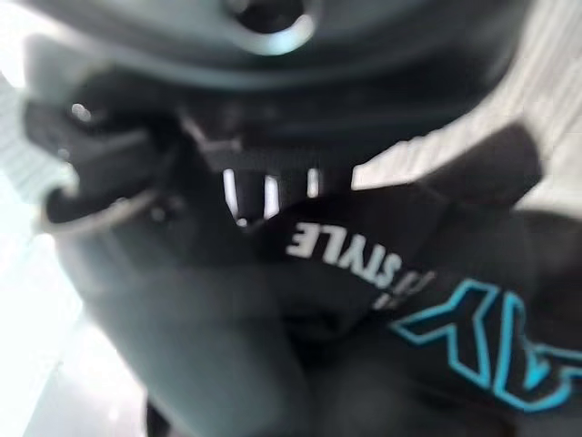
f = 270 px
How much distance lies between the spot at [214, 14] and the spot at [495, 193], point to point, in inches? 9.1 in
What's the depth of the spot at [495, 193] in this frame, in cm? 21.5 cm
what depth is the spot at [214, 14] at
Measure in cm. 7.1 cm
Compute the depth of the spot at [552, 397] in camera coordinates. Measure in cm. 9.4 cm
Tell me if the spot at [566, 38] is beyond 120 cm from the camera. Nope
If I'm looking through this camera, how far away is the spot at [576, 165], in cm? 66.2 cm
